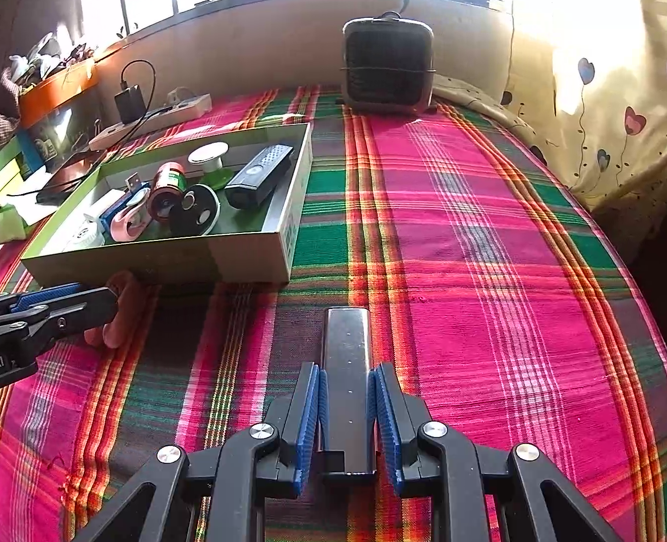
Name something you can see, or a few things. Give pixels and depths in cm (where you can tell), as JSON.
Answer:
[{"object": "heart-print curtain", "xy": [618, 109]}, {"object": "dark metal bar", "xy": [345, 345], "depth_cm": 12.5}, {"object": "clip", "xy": [117, 330], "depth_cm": 13.8}]

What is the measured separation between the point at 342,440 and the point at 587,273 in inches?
7.56

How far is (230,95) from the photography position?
52.5cm

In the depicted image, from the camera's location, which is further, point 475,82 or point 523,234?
point 475,82

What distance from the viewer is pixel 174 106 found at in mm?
419

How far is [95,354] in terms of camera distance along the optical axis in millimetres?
137

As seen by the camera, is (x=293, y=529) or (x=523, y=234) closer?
(x=293, y=529)

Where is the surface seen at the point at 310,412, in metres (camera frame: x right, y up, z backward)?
(-0.007, -0.044, -0.088)

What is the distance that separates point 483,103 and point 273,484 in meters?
0.530

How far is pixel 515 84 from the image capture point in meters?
0.404

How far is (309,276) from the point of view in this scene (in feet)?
0.549

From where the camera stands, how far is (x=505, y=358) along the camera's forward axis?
4.95 inches

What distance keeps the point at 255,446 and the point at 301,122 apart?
1.169 ft

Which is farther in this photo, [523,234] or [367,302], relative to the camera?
[523,234]

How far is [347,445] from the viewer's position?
0.097 metres

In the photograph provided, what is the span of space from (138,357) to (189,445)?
6.1 cm

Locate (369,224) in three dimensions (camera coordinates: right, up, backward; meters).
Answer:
(0.023, 0.030, -0.195)

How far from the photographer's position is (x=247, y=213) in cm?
21.1
